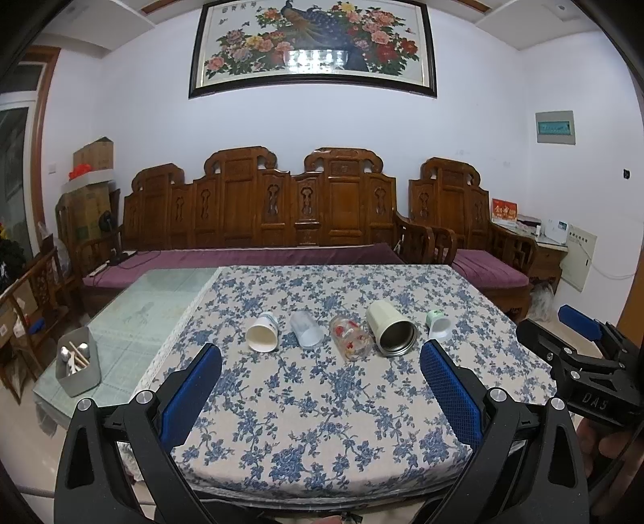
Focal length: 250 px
**Question:** In terms of distance to the camera, which is greater: the spot at pixel (263,146) or the spot at pixel (448,269)?
**Answer:** the spot at pixel (263,146)

**Question:** From the camera, how far is the spot at pixel (472,92)? Roughly is fine.
**Answer:** about 131 cm

**Question:** How far from the spot at pixel (351,450) is the spot at pixel (448,269)? Roughly is fine.
**Answer:** about 88 cm

